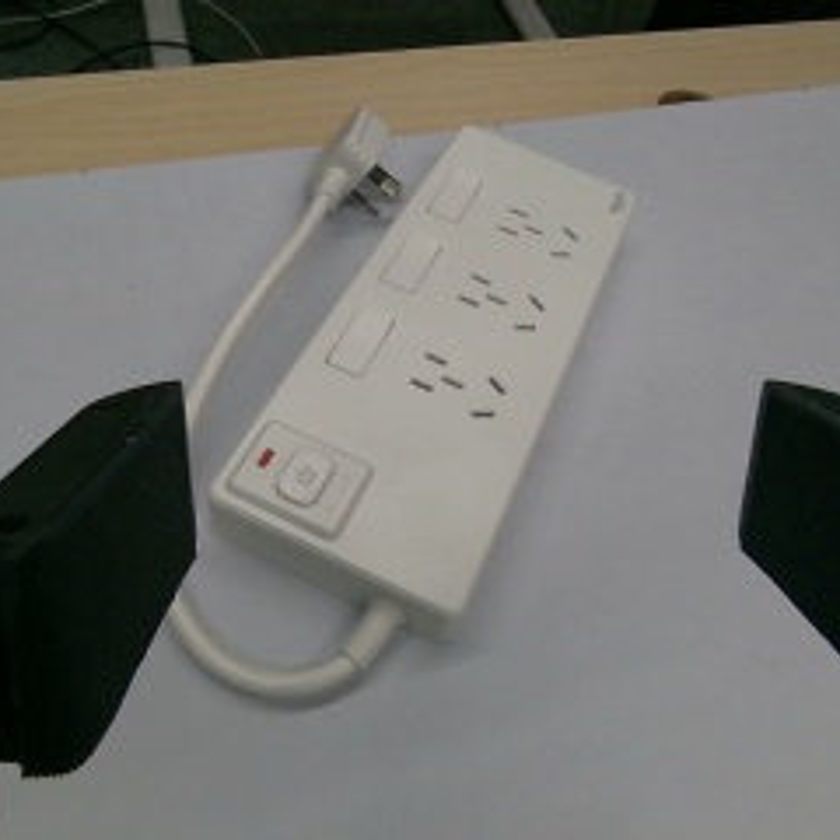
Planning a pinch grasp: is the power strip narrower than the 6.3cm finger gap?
No
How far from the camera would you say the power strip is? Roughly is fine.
24cm
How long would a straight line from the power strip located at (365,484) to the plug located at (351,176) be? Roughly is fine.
15cm
